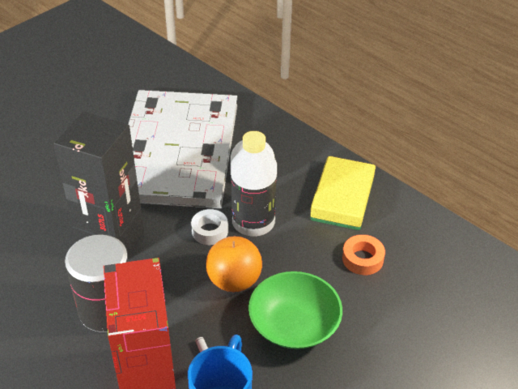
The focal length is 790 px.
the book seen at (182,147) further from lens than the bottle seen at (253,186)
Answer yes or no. Yes
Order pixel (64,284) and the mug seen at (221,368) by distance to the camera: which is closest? mug seen at (221,368)
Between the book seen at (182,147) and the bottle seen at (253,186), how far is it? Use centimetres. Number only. 21.7
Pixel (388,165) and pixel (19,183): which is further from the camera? pixel (388,165)
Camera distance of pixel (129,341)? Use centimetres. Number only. 81.4
